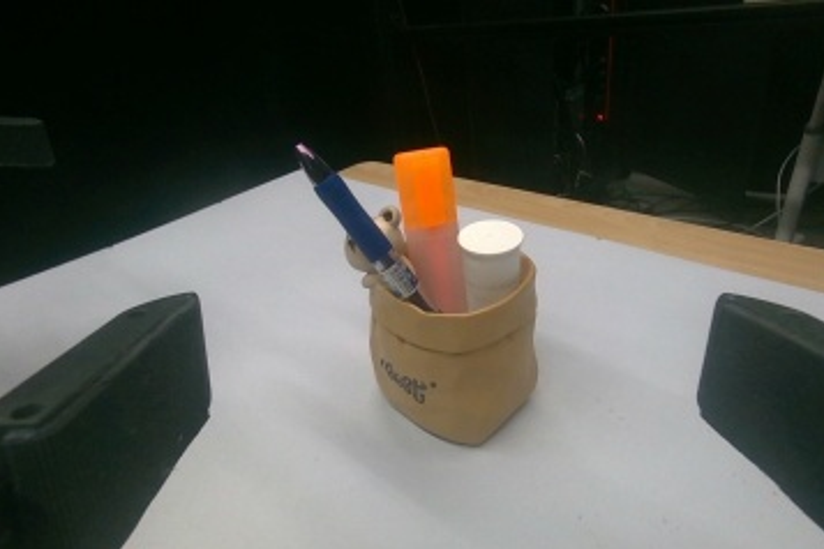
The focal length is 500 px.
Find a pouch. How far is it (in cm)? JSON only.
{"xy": [453, 358], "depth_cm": 20.9}
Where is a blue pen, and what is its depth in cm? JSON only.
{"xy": [333, 192], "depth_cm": 19.6}
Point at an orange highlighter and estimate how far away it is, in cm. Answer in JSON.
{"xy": [425, 187], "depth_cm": 23.2}
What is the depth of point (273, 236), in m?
0.479
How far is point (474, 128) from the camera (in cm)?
146.0
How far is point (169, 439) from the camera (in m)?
0.074
